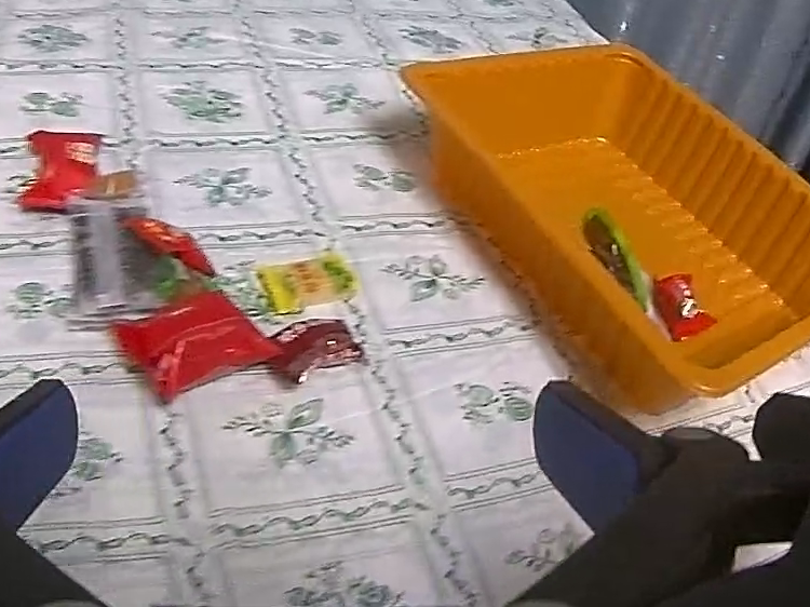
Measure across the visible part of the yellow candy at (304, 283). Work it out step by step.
Physical size: about 5.0 cm
Opposite edges: (260, 293), (354, 274)
Size in pixels = sqrt((354 - 260)^2 + (293 - 274)^2) = 96 px
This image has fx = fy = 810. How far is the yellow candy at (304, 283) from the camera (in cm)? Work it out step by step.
Depth = focal length * physical size / size in pixels = 810 * 5.0 / 96 = 42.2 cm
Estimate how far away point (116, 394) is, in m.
0.35
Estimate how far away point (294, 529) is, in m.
0.31
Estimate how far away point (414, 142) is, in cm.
54.0
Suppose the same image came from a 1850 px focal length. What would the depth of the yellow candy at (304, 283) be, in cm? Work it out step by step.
Depth = focal length * physical size / size in pixels = 1850 * 5.0 / 96 = 96.4 cm
